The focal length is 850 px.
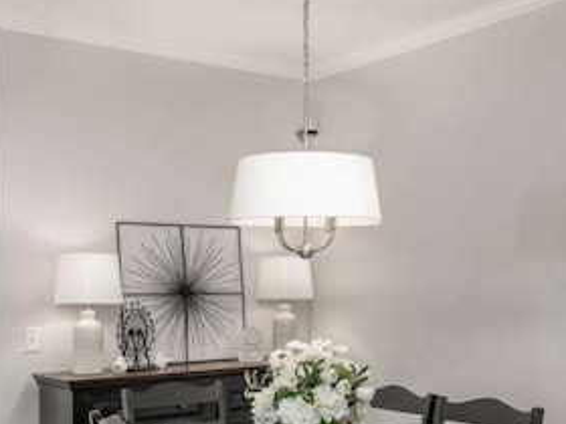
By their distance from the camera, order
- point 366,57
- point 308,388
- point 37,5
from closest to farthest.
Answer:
point 308,388, point 37,5, point 366,57

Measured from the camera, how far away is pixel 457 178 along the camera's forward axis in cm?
417

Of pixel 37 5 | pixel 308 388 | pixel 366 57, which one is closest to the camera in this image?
pixel 308 388

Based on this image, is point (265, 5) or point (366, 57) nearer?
point (265, 5)

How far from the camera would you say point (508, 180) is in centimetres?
391

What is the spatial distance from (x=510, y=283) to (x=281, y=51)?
6.13ft

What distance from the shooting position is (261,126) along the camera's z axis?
5.00m

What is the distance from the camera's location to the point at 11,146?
13.3 ft

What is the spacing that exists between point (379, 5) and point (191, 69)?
1.21 m

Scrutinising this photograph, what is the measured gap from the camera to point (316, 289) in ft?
16.5

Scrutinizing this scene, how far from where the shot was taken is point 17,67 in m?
4.10

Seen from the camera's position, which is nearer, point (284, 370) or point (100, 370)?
point (284, 370)

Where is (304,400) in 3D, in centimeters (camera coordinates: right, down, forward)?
(6, 53, 236)

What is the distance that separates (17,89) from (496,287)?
243cm

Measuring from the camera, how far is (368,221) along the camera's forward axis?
2621 mm

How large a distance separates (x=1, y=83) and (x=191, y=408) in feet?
5.77

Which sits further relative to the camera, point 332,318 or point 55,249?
point 332,318

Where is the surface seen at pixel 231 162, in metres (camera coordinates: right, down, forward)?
(-0.29, -0.27, 4.84)

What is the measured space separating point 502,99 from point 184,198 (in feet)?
5.72

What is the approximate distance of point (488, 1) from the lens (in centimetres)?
390

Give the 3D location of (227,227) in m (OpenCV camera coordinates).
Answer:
(-0.31, 0.09, 4.82)

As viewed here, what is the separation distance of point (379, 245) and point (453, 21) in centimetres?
124

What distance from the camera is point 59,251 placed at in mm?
4149
